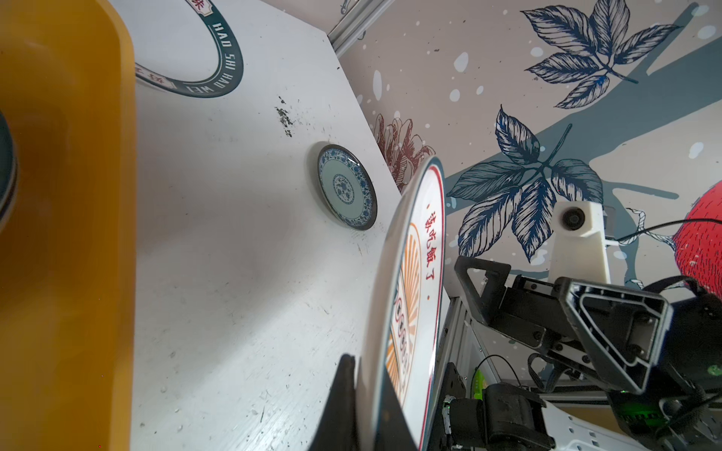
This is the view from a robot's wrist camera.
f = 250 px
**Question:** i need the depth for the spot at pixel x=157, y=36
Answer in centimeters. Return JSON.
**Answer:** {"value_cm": 27.1}

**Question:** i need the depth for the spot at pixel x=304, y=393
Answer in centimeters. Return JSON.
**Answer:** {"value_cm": 27.0}

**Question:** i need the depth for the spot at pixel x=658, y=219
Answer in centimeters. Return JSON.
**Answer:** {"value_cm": 46.7}

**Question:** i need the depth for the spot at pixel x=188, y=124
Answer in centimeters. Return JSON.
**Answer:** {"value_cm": 26.8}

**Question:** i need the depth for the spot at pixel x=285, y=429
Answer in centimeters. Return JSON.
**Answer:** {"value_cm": 24.4}

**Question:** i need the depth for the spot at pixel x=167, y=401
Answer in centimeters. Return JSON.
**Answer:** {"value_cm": 18.7}

